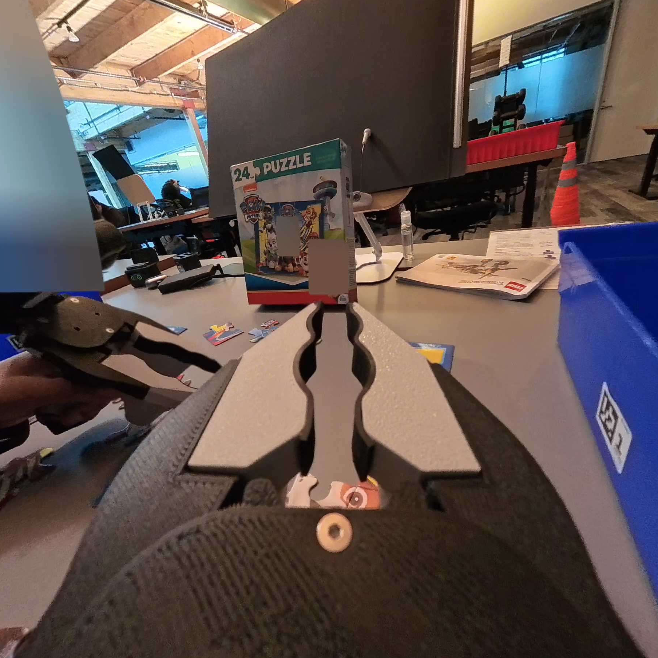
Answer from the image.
How far does the spot at (206, 249) lie from the point of view of this shot?
Answer: 297.9 cm
Range to the spot at (414, 179)?
Answer: 39.1 cm
Order the spot at (79, 519) and the spot at (287, 389) by distance to the camera: which is closest?
Answer: The spot at (287, 389)
What's the camera's distance to the spot at (208, 37)?
Answer: 500.9 cm
Under 10 cm from the camera, the spot at (296, 436)?
Answer: Yes
What depth would a depth sensor at the camera report for the spot at (89, 372)?
Answer: 22.3 cm
How long would a straight line from the spot at (79, 519) to the spot at (89, 372) be?
Answer: 10.4 cm
